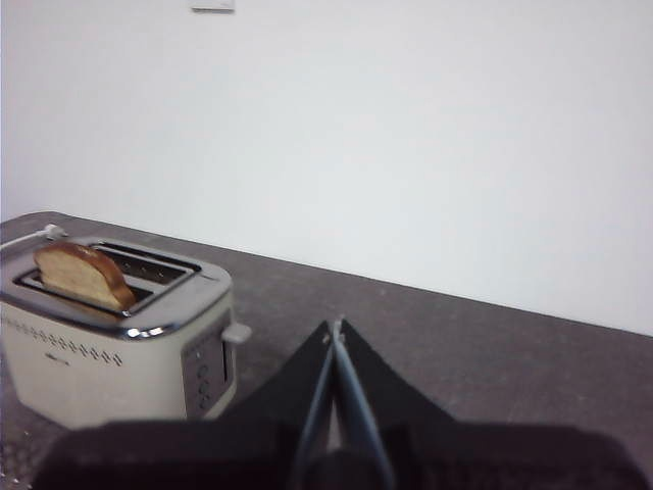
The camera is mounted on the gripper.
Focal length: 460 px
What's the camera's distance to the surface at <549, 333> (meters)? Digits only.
0.747

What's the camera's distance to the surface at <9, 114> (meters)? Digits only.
1.034

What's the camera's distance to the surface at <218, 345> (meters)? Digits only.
0.497

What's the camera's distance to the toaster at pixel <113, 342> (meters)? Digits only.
0.423

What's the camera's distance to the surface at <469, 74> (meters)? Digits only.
0.704

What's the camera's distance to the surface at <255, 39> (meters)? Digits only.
0.795

